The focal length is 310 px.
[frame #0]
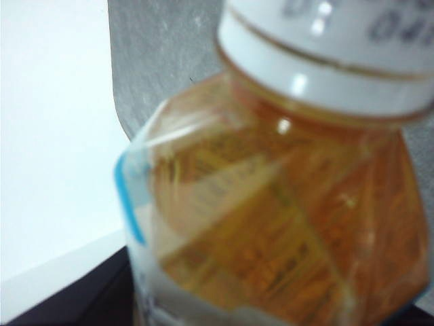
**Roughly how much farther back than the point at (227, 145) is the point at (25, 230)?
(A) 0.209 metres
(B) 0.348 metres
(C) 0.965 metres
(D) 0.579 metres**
(D) 0.579 metres

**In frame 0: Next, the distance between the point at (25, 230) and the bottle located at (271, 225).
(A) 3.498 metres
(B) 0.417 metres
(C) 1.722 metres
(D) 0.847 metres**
(D) 0.847 metres

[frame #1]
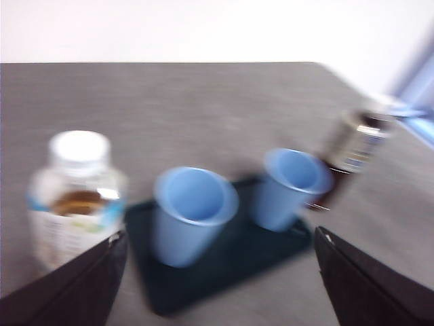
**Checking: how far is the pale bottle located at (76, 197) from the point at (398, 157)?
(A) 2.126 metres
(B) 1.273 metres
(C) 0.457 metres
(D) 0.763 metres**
(D) 0.763 metres

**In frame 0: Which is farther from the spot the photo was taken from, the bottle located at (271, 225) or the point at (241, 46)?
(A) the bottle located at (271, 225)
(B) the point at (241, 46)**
(B) the point at (241, 46)

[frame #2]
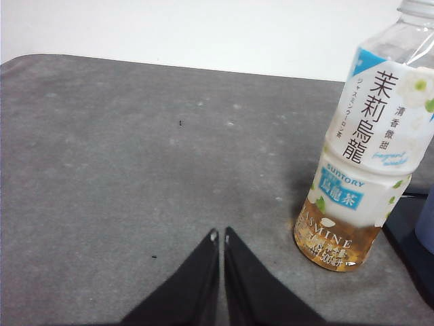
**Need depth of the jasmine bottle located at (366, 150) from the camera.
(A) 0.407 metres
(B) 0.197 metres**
(B) 0.197 metres

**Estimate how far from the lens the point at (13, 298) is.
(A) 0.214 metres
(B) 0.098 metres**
(A) 0.214 metres

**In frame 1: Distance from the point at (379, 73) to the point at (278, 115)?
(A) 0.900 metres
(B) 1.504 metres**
(A) 0.900 metres

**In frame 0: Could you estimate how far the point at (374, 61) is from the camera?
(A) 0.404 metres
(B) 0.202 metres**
(B) 0.202 metres

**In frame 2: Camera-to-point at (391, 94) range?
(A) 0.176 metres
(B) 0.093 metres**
(A) 0.176 metres

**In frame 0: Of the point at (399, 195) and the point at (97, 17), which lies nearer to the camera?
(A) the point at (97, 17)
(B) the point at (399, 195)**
(B) the point at (399, 195)

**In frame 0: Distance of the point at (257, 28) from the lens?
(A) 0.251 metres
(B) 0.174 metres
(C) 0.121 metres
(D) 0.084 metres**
(A) 0.251 metres

